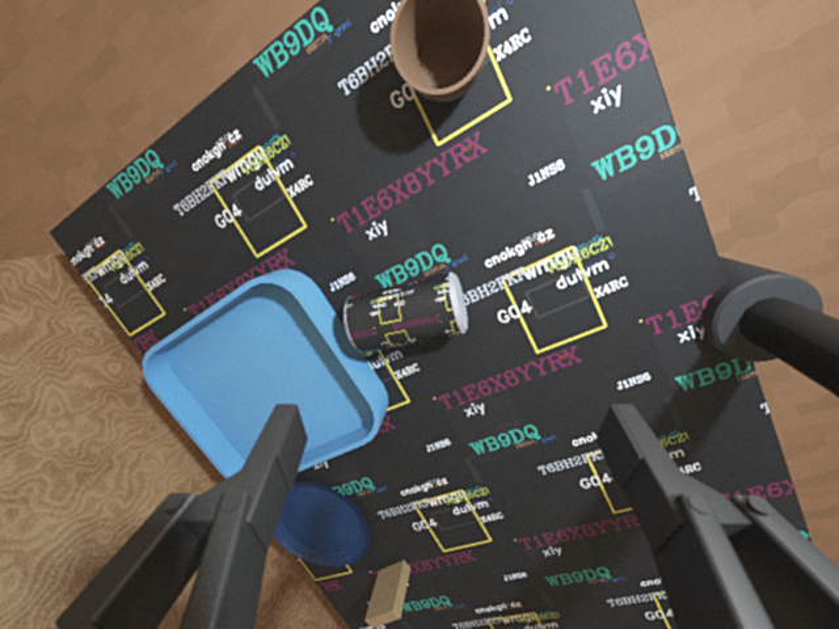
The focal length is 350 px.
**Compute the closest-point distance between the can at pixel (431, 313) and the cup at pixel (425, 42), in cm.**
15.4 centimeters

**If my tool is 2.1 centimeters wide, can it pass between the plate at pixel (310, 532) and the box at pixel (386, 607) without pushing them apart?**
yes

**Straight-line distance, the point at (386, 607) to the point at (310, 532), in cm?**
15.9 centimeters

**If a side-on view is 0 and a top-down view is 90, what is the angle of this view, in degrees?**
69 degrees

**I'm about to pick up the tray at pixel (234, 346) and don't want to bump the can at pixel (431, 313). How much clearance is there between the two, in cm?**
2.5 centimeters

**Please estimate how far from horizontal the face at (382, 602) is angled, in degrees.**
90 degrees

